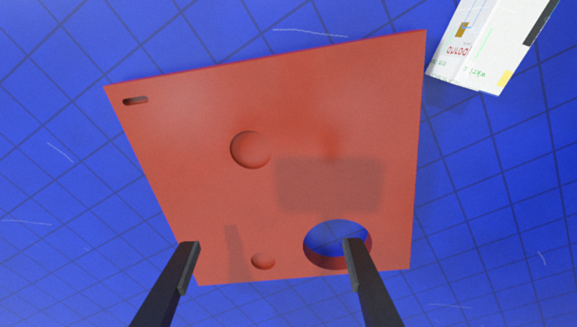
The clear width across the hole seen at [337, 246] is 0.052 m.
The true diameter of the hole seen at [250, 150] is 0.026 m.
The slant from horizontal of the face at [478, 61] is 0°.
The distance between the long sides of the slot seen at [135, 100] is 0.004 m.
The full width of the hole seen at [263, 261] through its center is 0.020 m.
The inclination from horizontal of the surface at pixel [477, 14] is 90°.
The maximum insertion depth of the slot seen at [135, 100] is 0.005 m.
